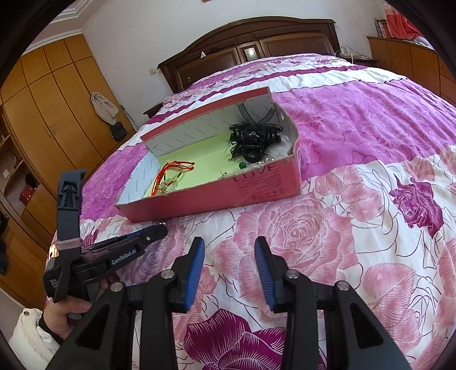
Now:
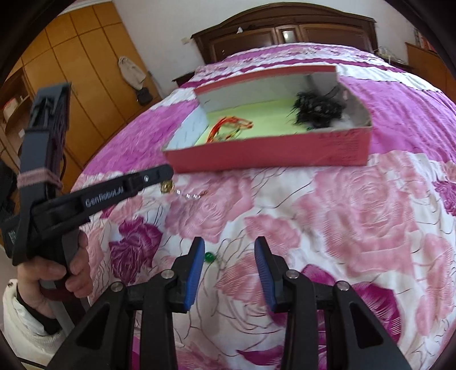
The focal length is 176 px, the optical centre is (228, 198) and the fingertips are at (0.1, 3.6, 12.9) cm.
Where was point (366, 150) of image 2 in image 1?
[294, 180]
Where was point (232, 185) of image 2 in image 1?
[170, 233]
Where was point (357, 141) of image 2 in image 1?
[277, 175]
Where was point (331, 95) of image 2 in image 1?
[266, 120]
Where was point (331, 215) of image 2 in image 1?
[246, 260]
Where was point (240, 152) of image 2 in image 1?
[175, 202]
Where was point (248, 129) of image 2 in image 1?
[190, 171]
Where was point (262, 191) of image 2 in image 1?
[190, 239]
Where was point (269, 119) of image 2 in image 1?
[209, 157]
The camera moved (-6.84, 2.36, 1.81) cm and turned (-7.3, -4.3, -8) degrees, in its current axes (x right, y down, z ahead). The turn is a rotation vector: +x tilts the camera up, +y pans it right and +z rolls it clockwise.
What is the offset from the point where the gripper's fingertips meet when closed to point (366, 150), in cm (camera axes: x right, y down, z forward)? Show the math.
Match in image 1: (294, 180)
Lens distortion: too large to triangulate
Depth by eye ≈ 14.2 cm
Right of the camera ≈ 15.0 cm
Down from the camera ≈ -5.2 cm
From the fingertips = (right, down, depth) − fingertips = (15.0, -5.2, 14.2) − (0.1, 3.6, 12.9) = (14.9, -8.8, 1.3) cm
Between the fingers? no
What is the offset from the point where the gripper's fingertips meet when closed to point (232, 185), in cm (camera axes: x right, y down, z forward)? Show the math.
Match in image 1: (170, 233)
Lens distortion: too large to triangulate
Depth by eye ≈ 20.7 cm
Right of the camera = (x − centre x) × depth ÷ focal length = (232 − 228) × 20.7 ÷ 176 = 0.5 cm
Down from the camera = (y − centre y) × depth ÷ focal length = (185 − 198) × 20.7 ÷ 176 = -1.5 cm
From the fingertips = (right, down, depth) − fingertips = (0.5, -1.5, 20.7) − (0.1, 3.6, 12.9) = (0.4, -5.1, 7.8) cm
Between the fingers? no
